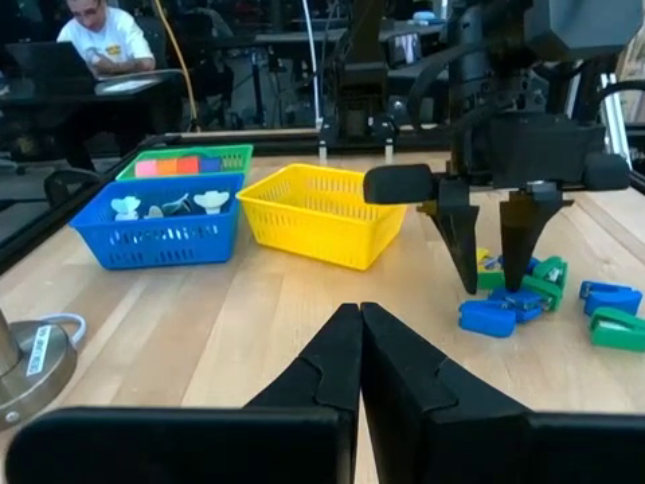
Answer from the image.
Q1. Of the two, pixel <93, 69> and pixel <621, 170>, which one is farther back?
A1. Pixel <93, 69>

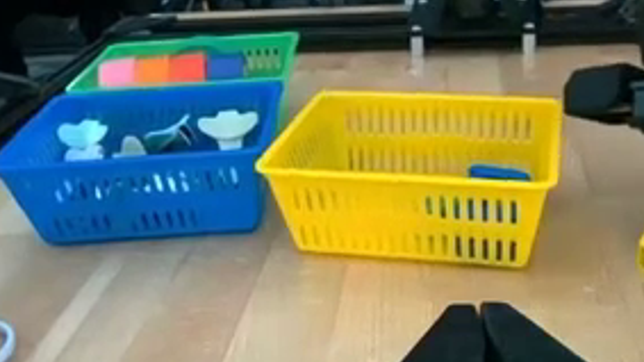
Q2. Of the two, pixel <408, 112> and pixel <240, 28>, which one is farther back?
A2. Pixel <240, 28>

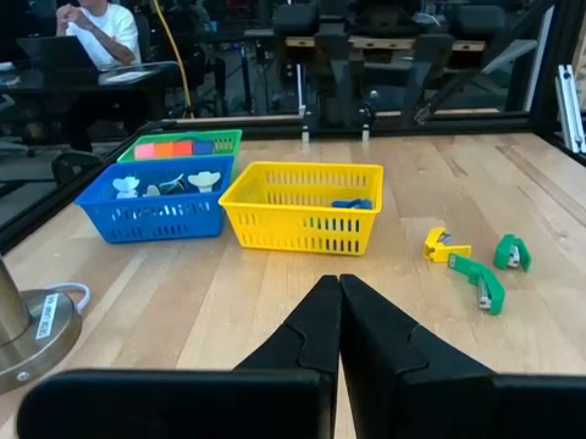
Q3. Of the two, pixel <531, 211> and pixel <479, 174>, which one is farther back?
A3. Pixel <479, 174>

